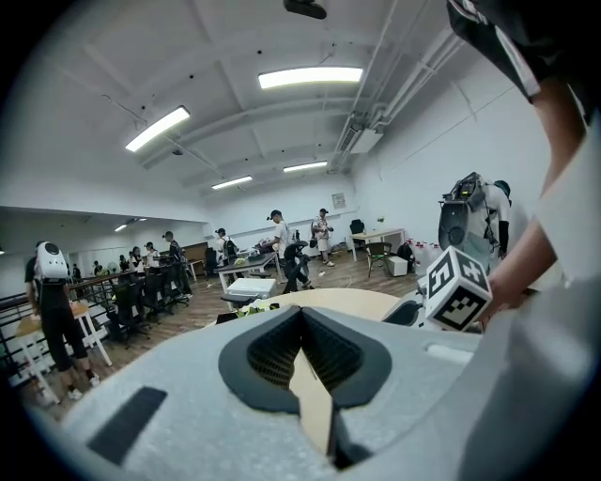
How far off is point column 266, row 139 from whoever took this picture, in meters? 3.052 meters.
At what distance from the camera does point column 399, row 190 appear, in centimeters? 273.2 centimeters.
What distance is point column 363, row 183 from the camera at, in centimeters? 420.3 centimeters.
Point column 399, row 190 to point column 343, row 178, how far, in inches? 102.5 inches.
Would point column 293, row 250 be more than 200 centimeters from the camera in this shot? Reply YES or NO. NO.
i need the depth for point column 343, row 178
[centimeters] 499.6 centimeters.
